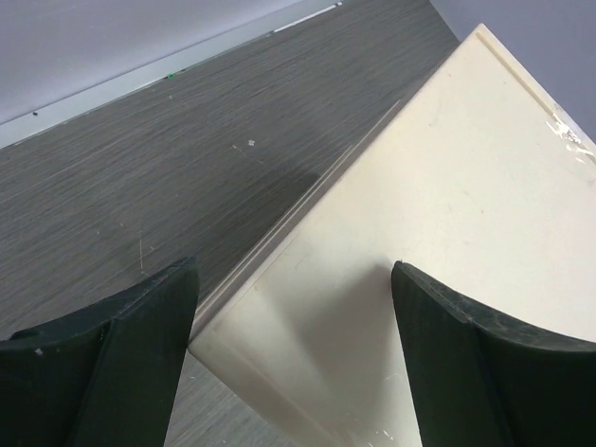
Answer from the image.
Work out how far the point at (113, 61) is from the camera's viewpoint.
approx. 37.1 centimetres
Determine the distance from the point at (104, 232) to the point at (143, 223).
approx. 3.4 centimetres
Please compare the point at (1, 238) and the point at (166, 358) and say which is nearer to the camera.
the point at (166, 358)
